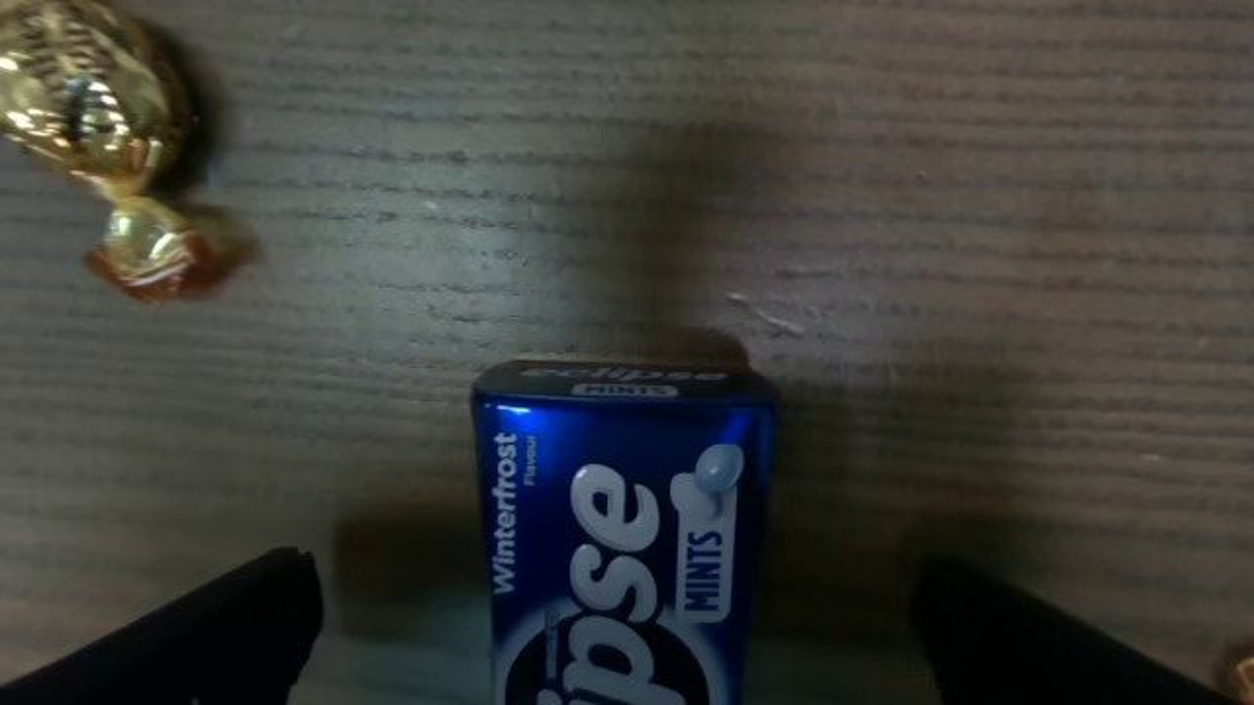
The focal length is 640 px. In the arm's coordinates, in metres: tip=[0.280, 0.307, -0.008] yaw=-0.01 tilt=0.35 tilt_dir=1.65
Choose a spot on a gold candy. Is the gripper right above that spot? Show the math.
Gold candy: pixel (89, 118)
Spot straight below the gripper: (625, 555)
Error right in the image ≈ -0.071 m
Error up in the image ≈ 0.061 m
Image right, in the arm's axes = (cos(yaw), sin(yaw)) = (cos(-0.01), sin(-0.01)) = (1.000, -0.010)
Image up, in the arm's axes = (-sin(yaw), cos(yaw)) = (0.010, 1.000)
Move = error right × image right + error up × image up = -0.071 × (1.000, -0.010) + 0.061 × (0.010, 1.000) = (-0.070, 0.062) m
Goal = tip + move = (0.280, 0.307) + (-0.070, 0.062) = (0.210, 0.369) m
Length of the move = √((-0.070)² + 0.062²) = 0.094 m
Lined up (within 0.02 m)? 0.094 ≥ 0.02, so no
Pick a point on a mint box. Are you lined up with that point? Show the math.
Mint box: pixel (626, 529)
Spot straight below the gripper: (625, 555)
Error right in the image ≈ 0.001 m
Error up in the image ≈ 0.013 m
Image right, in the arm's axes = (cos(yaw), sin(yaw)) = (cos(-0.01), sin(-0.01)) = (1.000, -0.010)
Image up, in the arm's axes = (-sin(yaw), cos(yaw)) = (0.010, 1.000)
Move = error right × image right + error up × image up = 0.001 × (1.000, -0.010) + 0.013 × (0.010, 1.000) = (0.001, 0.013) m
Goal = tip + move = (0.280, 0.307) + (0.001, 0.013) = (0.281, 0.320) m
Length of the move = √(0.001² + 0.013²) = 0.013 m
Lined up (within 0.02 m)? 0.013 < 0.02, so yes
